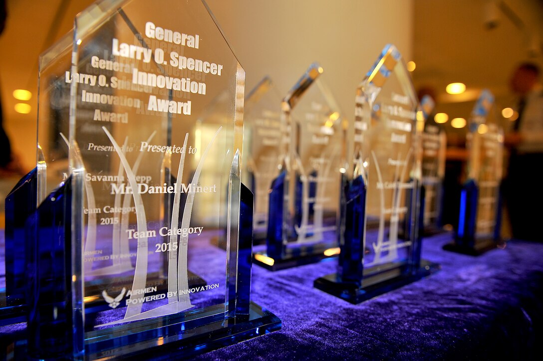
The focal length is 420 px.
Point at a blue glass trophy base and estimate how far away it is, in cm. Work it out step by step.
Location: (183, 336)
Opposite edges: (85, 350), (281, 321)
Apparent size = √((281 - 85)² + (350 - 321)²) = 198 px
Actual size ≈ 12.3 cm
Distance = focal length · actual size / apparent size = 420 · 12.3 / 198 = 26.1 cm
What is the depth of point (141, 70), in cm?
25.6
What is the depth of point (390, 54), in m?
0.381
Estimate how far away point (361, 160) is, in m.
0.363
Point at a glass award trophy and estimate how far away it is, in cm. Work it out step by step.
Location: (381, 188)
Opposite edges: (370, 297), (392, 45)
Apparent size = √((392 - 370)² + (297 - 45)²) = 253 px
Actual size ≈ 23.7 cm
Distance = focal length · actual size / apparent size = 420 · 23.7 / 253 = 39.3 cm
